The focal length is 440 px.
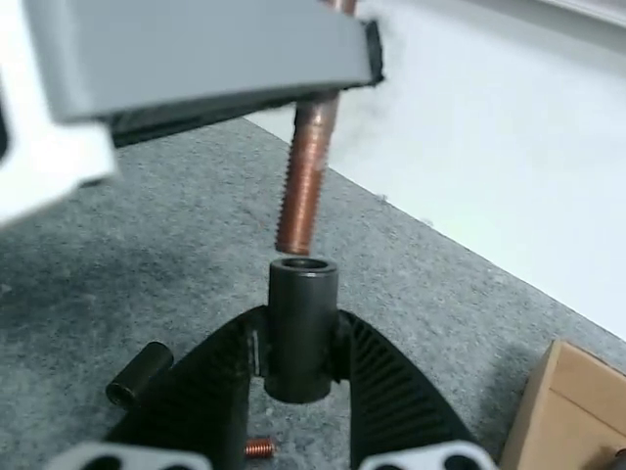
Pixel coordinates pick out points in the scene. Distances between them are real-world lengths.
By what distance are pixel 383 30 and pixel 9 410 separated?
0.458 meters

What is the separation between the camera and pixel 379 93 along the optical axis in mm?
501

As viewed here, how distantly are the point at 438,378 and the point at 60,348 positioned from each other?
0.238 metres

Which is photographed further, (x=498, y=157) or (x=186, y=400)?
(x=498, y=157)

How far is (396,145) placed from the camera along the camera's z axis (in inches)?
19.95

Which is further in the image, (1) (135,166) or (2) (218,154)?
(2) (218,154)

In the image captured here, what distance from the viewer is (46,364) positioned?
234mm

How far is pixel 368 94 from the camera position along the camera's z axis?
51.0 centimetres

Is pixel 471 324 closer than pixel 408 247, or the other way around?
pixel 471 324

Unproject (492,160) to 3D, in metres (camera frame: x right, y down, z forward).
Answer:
(0.170, -0.076, 0.449)

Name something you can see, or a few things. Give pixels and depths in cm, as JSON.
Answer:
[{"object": "loose copper bolt", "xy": [259, 449], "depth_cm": 22.4}, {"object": "black sleeve", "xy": [301, 324], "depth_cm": 11.9}]

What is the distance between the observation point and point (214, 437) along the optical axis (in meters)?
0.080

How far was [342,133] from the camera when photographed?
1.789ft

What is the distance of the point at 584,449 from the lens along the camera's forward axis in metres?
0.291

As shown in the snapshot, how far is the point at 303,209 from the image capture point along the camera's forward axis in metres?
0.121

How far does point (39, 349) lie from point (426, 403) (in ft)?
0.765

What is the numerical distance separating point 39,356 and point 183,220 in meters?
0.163

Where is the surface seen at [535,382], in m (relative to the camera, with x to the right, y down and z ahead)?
(0.142, 0.099, 0.299)
